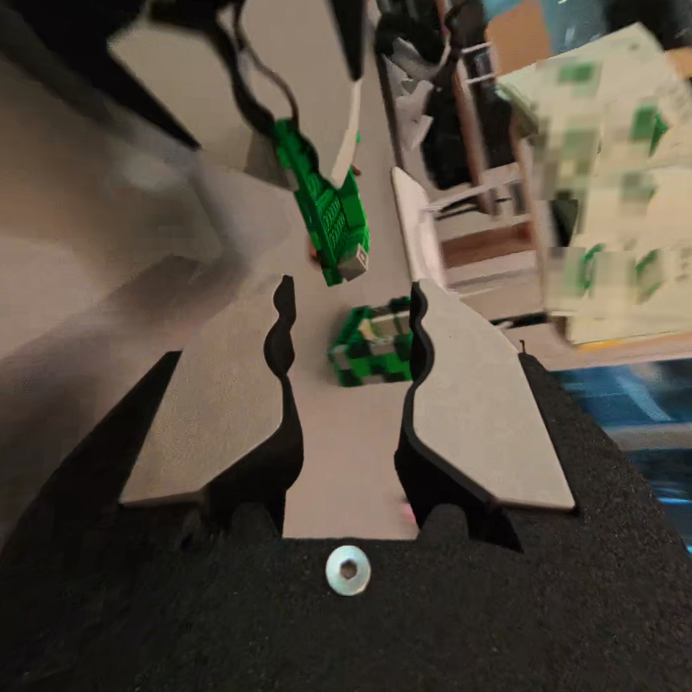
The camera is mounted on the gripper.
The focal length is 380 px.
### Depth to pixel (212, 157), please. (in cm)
18.8 cm

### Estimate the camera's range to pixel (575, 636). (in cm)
4.7 cm

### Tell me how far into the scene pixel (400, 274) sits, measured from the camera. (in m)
0.440 m

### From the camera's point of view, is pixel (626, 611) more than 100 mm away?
No

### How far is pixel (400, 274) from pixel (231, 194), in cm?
27.4 cm

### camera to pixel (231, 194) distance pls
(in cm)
19.7 cm

